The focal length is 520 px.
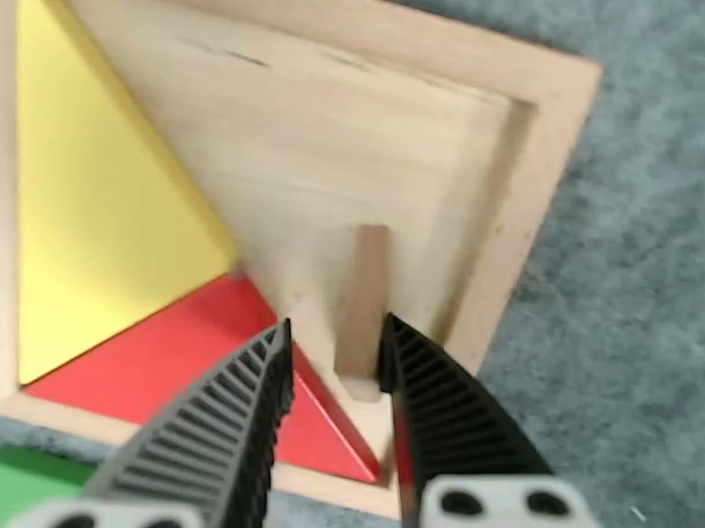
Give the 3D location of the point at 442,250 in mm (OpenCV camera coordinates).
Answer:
(19, -3, 114)

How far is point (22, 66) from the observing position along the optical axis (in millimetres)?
98

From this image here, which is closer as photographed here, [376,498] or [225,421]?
[225,421]

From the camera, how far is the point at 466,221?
0.365ft

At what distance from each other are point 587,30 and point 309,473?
4.58 inches

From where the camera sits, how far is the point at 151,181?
4.18 inches

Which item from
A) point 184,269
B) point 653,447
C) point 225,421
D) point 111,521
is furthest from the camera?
point 653,447

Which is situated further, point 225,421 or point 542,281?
point 542,281

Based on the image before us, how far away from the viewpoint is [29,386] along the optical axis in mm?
129

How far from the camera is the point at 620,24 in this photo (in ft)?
0.313

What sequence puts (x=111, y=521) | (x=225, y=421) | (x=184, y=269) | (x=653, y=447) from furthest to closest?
(x=653, y=447)
(x=184, y=269)
(x=225, y=421)
(x=111, y=521)

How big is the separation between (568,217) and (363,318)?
4.8 cm

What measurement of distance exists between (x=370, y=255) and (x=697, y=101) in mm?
69

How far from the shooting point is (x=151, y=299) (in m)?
0.117

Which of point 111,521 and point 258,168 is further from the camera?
point 258,168

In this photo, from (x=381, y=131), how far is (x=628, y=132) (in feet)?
0.158

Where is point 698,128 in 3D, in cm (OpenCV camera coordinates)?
(6.8, -2.6, 10.4)

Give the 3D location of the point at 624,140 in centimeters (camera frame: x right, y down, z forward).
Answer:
(5.4, -2.4, 10.6)

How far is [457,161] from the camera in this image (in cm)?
10.7

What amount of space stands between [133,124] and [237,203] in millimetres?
25

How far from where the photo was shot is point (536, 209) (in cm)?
10.5

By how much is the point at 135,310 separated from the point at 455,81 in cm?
8.4

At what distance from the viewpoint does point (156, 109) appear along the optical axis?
4.15 inches
